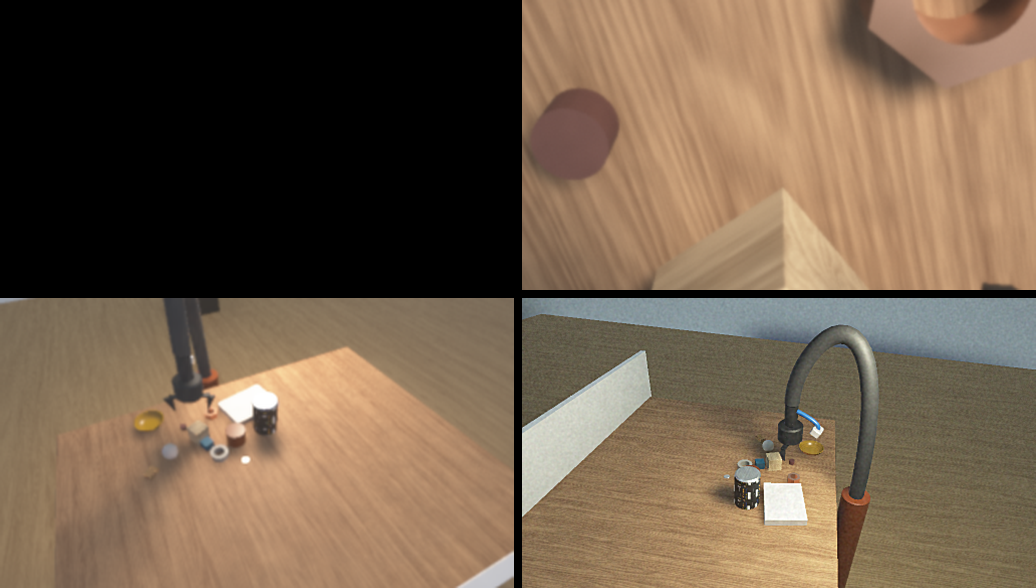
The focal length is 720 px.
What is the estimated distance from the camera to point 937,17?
0.175 metres

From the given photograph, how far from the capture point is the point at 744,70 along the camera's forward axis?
181 millimetres

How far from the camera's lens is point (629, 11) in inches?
6.84

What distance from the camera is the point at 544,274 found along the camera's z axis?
0.207 m

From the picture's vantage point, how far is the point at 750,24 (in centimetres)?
17.5

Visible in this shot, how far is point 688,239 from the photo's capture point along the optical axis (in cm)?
20.2

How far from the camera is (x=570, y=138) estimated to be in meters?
0.173

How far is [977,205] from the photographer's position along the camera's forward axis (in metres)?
0.198

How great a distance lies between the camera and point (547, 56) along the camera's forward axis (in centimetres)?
17.8
